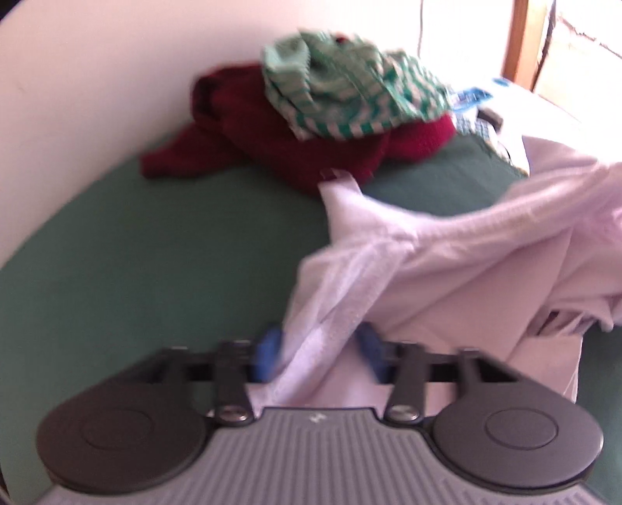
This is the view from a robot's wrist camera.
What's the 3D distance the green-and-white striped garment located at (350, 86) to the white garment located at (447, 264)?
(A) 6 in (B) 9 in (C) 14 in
(B) 9 in

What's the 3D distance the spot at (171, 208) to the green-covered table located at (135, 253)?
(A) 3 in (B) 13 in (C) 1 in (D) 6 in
(A) 3 in

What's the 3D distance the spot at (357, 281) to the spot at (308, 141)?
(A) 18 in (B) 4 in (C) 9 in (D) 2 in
(C) 9 in

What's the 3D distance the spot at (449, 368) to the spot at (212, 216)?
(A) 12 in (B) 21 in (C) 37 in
(A) 12 in

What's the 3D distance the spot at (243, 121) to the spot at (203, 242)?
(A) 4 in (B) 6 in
(B) 6 in

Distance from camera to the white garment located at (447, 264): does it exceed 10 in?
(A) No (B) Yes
(A) No

